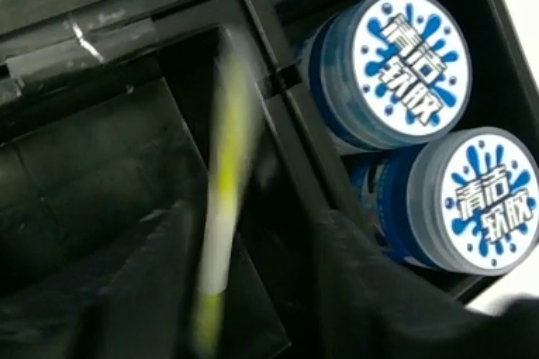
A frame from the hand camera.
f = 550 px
- how far is the thin yellow pen near (223, 194) away from the gripper tips
Measure in inches.
- Around 3 inches
